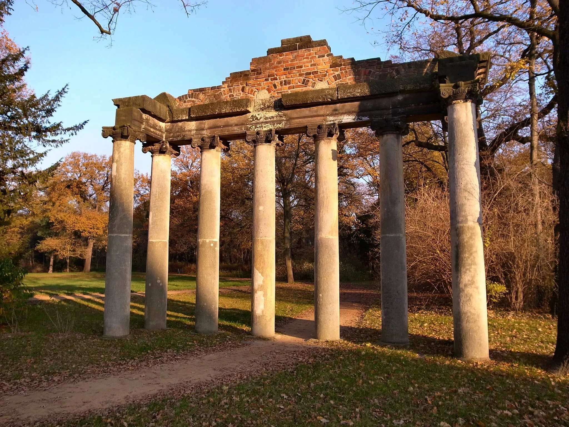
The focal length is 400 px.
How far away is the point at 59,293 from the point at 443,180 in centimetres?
2013

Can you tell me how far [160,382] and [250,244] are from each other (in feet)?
74.6

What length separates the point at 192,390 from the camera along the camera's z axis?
6.54 metres

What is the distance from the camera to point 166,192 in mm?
12117

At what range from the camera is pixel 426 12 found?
11.6 meters

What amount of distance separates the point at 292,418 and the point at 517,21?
34.8 ft

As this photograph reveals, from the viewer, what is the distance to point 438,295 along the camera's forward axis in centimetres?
1650

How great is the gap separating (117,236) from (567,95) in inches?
408

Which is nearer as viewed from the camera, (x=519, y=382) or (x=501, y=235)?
(x=519, y=382)

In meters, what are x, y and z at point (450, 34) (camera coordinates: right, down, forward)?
(7.13, -7.68, 17.36)

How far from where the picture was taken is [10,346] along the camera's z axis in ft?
29.9

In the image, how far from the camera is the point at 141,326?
39.7 feet

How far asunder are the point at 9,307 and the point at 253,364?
7.41 meters

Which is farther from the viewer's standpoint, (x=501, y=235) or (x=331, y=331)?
(x=501, y=235)

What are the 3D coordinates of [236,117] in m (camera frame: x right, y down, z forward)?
(-1.37, -2.74, 11.55)

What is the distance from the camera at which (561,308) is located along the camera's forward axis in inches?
284

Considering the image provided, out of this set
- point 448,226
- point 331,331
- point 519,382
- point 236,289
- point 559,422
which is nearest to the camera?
point 559,422

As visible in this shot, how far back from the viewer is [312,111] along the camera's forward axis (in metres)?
10.7

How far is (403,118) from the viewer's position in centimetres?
993

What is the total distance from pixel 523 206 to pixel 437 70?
7.44m

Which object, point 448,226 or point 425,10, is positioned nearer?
point 425,10

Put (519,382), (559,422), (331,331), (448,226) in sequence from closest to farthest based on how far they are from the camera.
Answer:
1. (559,422)
2. (519,382)
3. (331,331)
4. (448,226)

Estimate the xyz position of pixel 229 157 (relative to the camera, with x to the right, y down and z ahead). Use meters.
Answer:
(-3.86, -3.94, 28.64)
